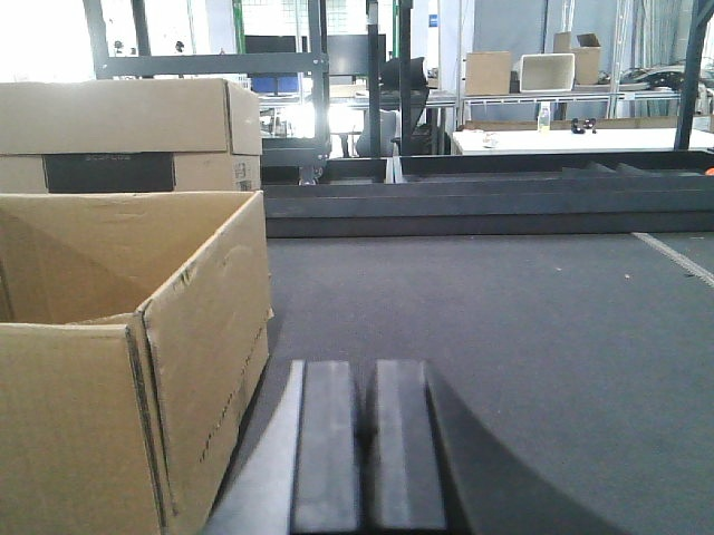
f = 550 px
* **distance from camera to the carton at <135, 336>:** 297 millimeters
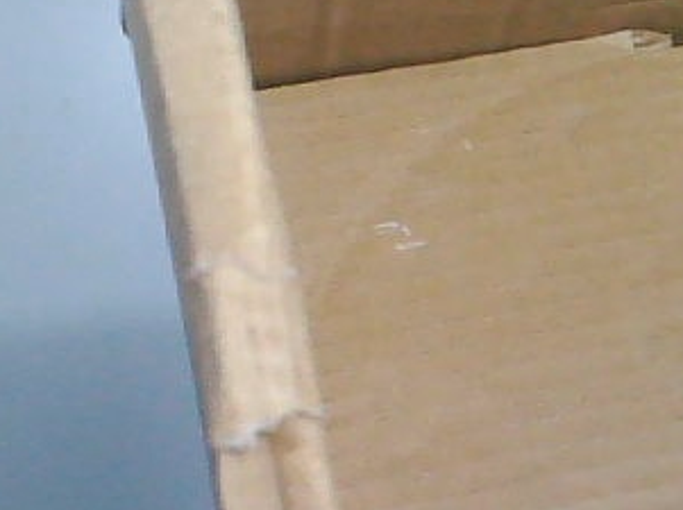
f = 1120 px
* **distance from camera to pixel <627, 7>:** 352 millimeters
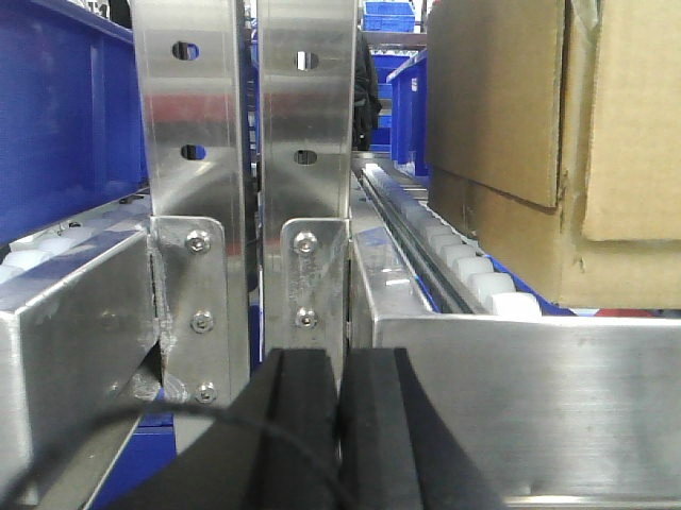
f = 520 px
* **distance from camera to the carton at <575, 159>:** 256 millimeters
